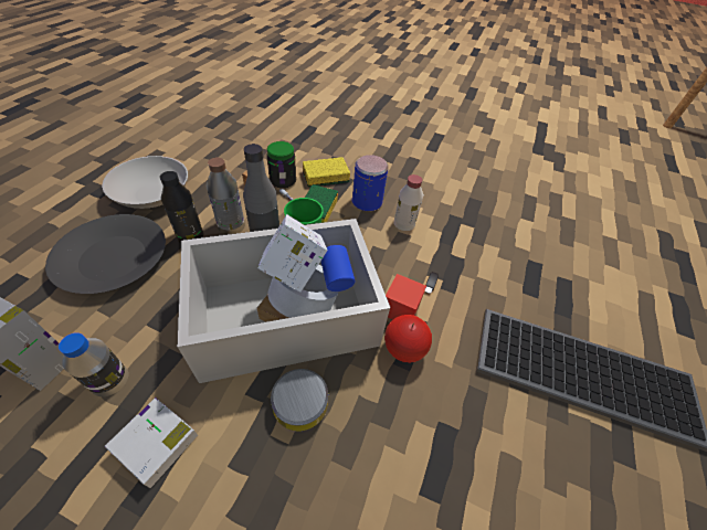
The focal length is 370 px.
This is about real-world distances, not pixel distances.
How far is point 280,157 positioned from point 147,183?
32.8 cm

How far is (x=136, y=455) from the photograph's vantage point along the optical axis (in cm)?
49.2

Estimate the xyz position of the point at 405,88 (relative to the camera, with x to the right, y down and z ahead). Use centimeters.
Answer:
(18.6, -62.6, 132.2)

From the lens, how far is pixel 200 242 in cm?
61.9

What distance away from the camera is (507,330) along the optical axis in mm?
672

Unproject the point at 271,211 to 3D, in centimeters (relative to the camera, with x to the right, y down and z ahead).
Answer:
(-15.2, -9.9, 68.8)

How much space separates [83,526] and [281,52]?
152.0 centimetres

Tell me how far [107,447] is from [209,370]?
0.503 feet

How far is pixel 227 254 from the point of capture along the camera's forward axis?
0.65 metres

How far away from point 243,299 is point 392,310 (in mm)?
276

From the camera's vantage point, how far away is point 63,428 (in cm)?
53.0

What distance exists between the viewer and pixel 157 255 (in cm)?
72.2

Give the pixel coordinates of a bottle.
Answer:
[93, 364]

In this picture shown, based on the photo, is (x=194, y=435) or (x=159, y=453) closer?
(x=159, y=453)

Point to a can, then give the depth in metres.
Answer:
[299,400], 0.546 metres

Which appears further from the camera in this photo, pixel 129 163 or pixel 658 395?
pixel 129 163

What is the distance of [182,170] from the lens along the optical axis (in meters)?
0.88

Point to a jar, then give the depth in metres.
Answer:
(281, 165), 0.856 metres

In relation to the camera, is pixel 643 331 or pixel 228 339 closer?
pixel 228 339

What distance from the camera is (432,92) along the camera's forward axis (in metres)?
1.32
